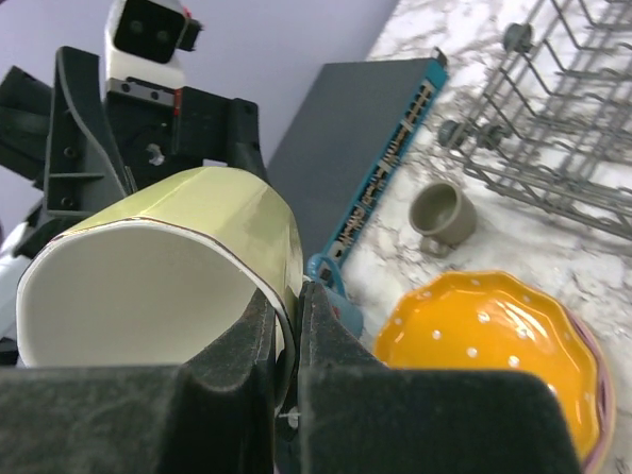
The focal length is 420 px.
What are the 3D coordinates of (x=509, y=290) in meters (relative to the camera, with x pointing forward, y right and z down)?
(0.370, 0.172, 0.048)

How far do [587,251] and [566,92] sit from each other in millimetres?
191

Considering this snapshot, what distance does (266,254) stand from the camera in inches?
5.10

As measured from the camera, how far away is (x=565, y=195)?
1.346 feet

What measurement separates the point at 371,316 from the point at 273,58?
0.511 m

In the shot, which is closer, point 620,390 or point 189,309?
point 189,309

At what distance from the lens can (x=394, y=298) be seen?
528mm

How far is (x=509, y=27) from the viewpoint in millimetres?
438

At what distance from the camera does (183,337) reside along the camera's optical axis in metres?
0.168

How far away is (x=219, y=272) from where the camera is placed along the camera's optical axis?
0.557ft

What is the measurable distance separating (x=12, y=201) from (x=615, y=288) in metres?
0.790

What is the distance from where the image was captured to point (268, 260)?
0.419ft

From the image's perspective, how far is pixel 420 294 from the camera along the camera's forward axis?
16.42 inches

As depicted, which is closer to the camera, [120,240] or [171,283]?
[120,240]

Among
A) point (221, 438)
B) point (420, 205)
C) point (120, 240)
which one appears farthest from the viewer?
point (420, 205)

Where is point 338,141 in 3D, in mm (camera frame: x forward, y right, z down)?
(679, 37, -155)

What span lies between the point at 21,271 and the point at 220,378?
388 mm

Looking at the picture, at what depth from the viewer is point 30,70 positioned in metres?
0.594

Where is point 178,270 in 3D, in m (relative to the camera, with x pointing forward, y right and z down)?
(0.164, -0.054, 0.013)

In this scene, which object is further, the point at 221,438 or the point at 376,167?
the point at 376,167

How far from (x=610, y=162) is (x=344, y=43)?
58.0 centimetres

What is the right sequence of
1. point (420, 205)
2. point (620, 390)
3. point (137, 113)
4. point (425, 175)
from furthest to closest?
point (425, 175) > point (420, 205) > point (620, 390) > point (137, 113)

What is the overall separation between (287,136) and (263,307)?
73.1 centimetres
